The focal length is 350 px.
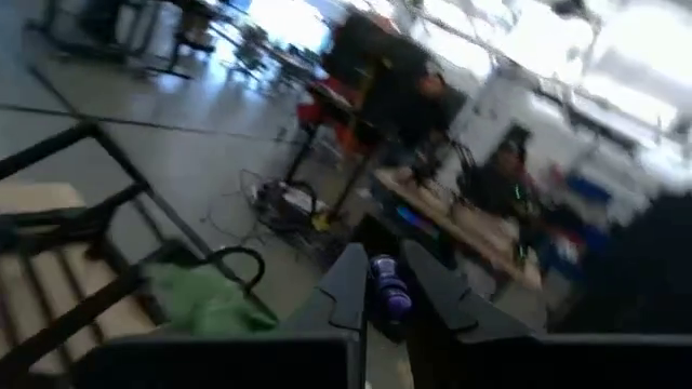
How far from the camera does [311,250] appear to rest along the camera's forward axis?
7.455 ft

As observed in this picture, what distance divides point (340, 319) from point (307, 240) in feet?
7.492

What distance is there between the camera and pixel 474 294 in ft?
0.229

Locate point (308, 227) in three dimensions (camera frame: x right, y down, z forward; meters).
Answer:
(-0.271, 0.215, 2.385)

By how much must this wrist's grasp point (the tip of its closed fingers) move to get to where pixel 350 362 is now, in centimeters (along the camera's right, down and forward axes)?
(-1.0, -0.2, -7.4)

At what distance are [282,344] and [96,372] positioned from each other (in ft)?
0.066

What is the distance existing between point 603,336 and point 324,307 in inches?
1.70

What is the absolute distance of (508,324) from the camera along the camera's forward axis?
5.8 cm

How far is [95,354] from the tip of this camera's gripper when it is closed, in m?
0.082

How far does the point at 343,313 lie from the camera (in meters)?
0.063

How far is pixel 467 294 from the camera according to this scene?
7.0 centimetres

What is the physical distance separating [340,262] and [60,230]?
2.412 feet

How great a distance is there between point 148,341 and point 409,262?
64mm

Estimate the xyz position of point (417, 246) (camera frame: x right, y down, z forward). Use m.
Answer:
(0.020, 0.015, 0.100)

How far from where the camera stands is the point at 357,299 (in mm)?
69

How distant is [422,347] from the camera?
0.078m

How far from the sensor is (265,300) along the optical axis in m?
1.691

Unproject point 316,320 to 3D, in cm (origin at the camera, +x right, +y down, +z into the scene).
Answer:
(-0.6, 2.2, 6.0)

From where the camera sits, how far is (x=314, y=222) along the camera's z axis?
7.798ft
